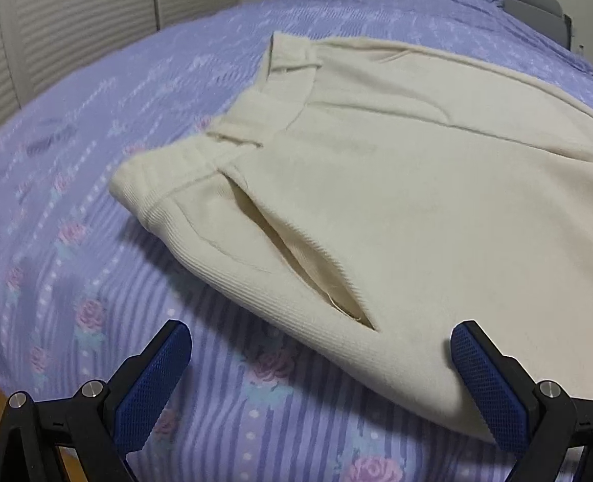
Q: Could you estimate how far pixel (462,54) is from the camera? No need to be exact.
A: 443 mm
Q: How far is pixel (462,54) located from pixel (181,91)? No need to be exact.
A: 482 mm
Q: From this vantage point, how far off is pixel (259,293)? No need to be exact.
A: 115 mm
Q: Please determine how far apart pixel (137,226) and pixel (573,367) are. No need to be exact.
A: 275 mm
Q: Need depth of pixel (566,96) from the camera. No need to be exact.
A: 293 mm
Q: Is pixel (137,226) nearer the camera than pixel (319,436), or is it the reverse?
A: pixel (319,436)
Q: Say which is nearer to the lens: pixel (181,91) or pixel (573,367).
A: pixel (573,367)
